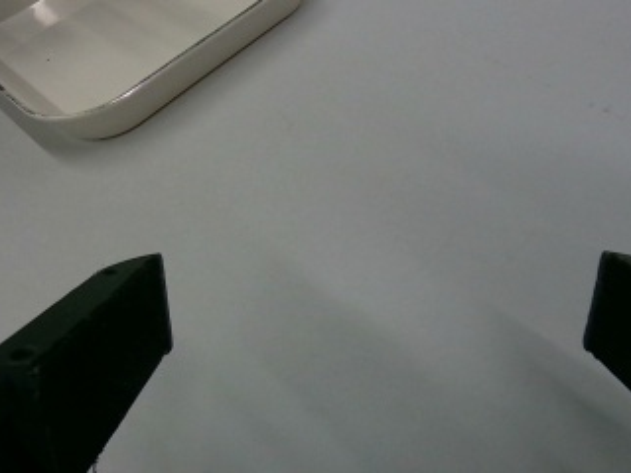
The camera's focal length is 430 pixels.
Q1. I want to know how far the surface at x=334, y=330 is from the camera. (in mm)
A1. 121

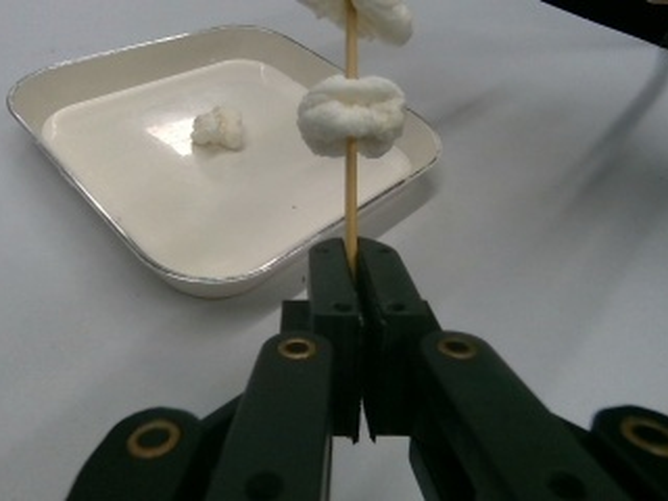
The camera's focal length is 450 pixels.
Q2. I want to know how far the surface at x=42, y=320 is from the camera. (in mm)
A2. 136

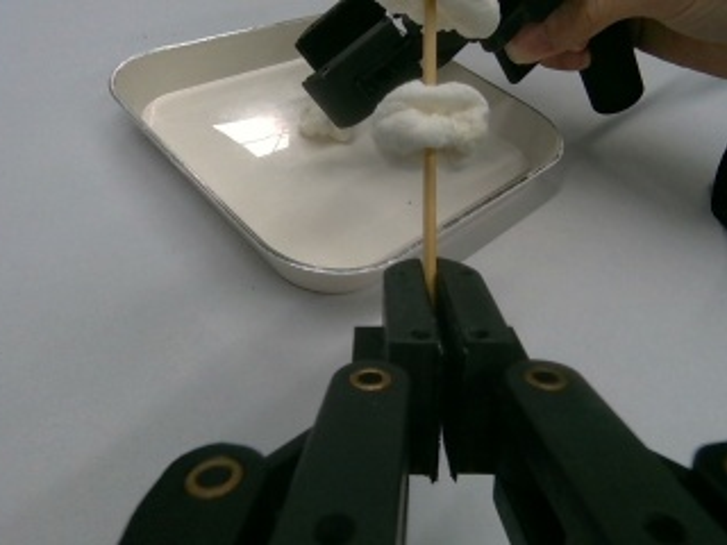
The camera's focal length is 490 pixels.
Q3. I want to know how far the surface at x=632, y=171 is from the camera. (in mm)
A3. 239

